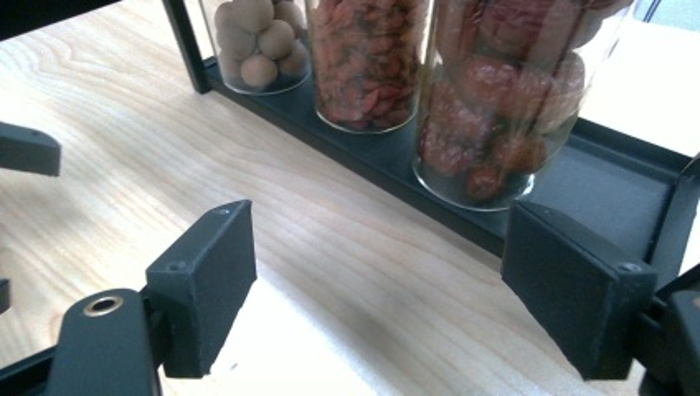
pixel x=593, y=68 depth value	12.2 cm
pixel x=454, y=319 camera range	14.0 cm
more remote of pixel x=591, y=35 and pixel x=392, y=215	pixel x=392, y=215
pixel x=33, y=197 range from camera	18.6 cm
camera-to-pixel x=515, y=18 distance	10.9 cm
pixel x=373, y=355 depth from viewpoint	13.1 cm
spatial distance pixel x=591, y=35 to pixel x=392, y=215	10.3 cm
